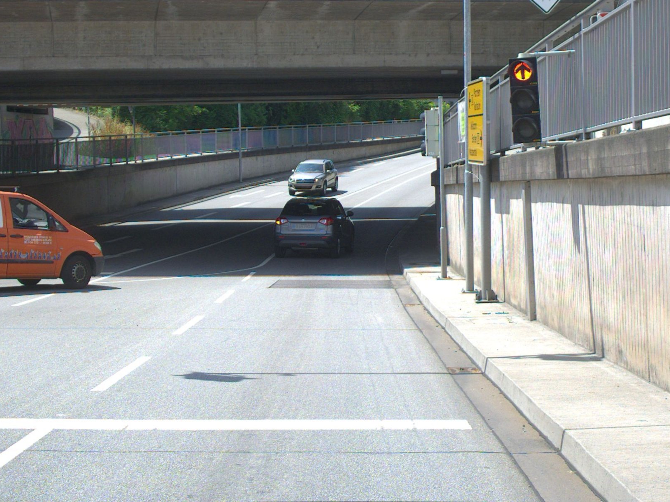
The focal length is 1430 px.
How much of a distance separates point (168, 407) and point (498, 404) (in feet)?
8.70

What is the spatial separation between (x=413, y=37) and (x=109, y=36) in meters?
7.64

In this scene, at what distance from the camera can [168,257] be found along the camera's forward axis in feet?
120

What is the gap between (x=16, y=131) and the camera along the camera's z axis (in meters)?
58.3

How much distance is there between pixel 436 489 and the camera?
26.5 ft

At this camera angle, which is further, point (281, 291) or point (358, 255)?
point (358, 255)

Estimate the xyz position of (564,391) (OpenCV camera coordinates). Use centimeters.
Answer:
(178, 108, 1113)

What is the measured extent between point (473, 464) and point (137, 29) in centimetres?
2822

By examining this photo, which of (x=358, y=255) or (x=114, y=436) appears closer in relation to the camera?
(x=114, y=436)

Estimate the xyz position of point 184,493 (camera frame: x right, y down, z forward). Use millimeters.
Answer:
(-835, 1334, 7970)

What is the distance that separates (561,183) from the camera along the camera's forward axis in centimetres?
1645

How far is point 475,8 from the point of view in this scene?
35661 millimetres

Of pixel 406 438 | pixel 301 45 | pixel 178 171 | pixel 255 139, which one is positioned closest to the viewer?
pixel 406 438

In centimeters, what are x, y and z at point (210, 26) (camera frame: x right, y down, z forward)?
(-311, -558, 3587)

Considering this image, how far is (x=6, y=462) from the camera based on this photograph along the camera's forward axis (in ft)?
29.2

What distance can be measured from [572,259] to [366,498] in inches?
339

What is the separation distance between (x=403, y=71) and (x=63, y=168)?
637 inches

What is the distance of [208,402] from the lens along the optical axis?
38.8ft

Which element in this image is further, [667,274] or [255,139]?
[255,139]

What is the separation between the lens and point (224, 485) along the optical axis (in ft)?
26.5

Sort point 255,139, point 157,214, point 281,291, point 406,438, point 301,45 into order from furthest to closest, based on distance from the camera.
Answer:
point 255,139 → point 157,214 → point 301,45 → point 281,291 → point 406,438

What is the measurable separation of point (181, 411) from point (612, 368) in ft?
13.0

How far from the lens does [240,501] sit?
25.5 feet
